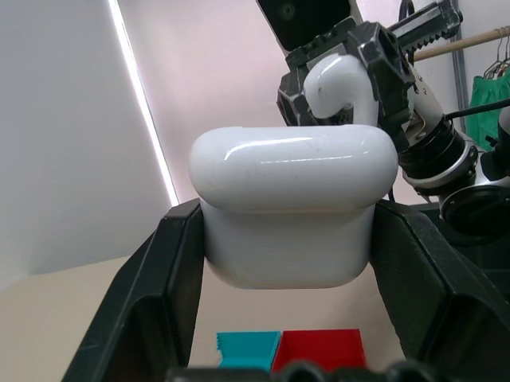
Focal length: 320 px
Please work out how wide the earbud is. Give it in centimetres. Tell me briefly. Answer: About 2.8cm.
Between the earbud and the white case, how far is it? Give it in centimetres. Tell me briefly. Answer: Best guess: 6.6cm.
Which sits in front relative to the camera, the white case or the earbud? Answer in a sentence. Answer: The white case is the nearer one.
